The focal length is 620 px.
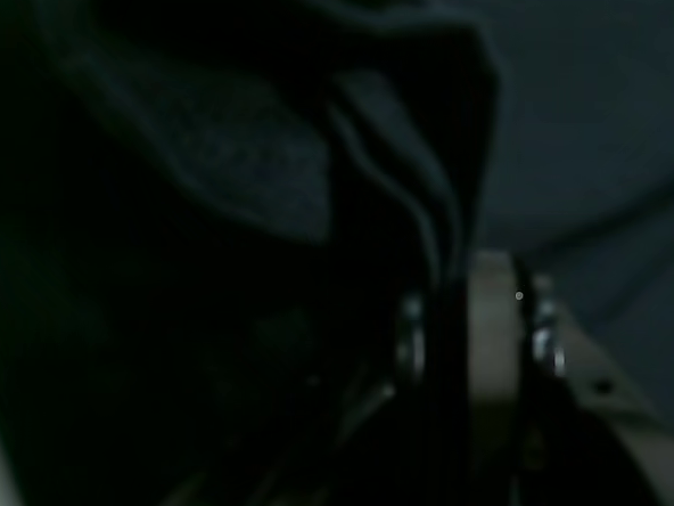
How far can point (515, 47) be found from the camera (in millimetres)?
175

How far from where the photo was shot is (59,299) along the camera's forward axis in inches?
5.90

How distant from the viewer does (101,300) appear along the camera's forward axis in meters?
0.150

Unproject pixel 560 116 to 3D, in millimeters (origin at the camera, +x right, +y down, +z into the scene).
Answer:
(62, -38, 166)

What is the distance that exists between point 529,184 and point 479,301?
76 mm

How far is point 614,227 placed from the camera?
166 mm

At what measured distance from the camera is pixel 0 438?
155mm

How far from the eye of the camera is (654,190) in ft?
0.550

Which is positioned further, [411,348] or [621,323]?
[621,323]

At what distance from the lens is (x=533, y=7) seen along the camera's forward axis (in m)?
0.182

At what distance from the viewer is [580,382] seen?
7.9 cm

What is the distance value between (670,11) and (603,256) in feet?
0.280

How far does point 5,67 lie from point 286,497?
126 mm

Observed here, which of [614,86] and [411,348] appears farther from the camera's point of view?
[614,86]

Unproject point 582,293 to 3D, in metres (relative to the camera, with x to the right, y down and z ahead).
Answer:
(0.069, 0.011, 0.164)

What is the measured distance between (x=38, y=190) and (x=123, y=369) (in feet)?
0.141

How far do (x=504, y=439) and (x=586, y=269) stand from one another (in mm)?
89

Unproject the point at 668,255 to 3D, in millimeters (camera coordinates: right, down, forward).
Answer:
(98, 0, 168)

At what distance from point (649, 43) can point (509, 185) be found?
0.228 feet

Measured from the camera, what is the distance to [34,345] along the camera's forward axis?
0.488 ft
